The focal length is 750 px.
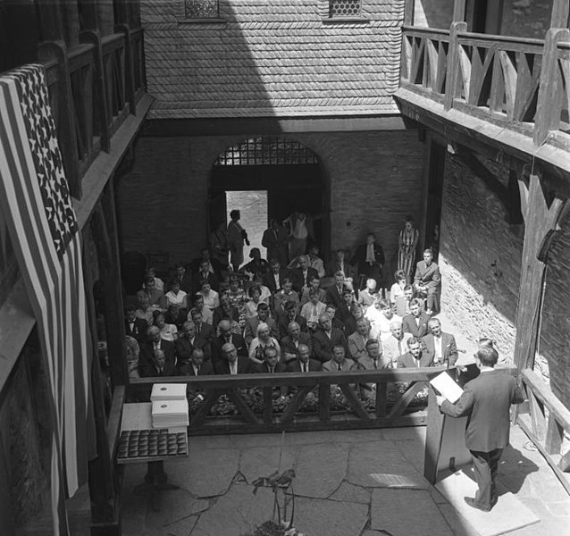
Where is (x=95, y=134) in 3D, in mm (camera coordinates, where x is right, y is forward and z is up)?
(-1812, 7141, 1275)

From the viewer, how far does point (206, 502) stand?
24.9 ft

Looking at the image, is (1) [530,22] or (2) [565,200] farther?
(1) [530,22]

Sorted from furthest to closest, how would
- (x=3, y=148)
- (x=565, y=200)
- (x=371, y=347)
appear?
1. (x=371, y=347)
2. (x=565, y=200)
3. (x=3, y=148)

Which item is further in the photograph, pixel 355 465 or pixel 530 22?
pixel 530 22

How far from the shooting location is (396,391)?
31.2 feet

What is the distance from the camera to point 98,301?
11023mm

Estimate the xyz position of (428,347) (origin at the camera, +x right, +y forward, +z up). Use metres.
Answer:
(1.80, 9.37, -0.99)

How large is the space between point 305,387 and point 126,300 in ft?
13.7

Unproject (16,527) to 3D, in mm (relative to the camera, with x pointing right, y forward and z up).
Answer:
(-1945, 5422, -1881)

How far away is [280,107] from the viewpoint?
39.2 ft

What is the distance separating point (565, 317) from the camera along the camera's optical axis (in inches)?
338

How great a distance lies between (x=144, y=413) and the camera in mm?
7637

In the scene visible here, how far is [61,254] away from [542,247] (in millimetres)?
5211

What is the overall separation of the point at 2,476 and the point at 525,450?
250 inches

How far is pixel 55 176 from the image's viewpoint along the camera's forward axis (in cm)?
468

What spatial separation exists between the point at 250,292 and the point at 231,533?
14.8 feet

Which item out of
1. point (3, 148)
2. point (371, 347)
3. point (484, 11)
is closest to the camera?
point (3, 148)

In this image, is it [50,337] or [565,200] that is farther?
[565,200]

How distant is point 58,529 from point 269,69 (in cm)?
902

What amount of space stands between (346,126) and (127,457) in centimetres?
706

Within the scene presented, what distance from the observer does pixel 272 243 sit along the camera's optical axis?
550 inches

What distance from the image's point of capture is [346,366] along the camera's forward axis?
9070 millimetres
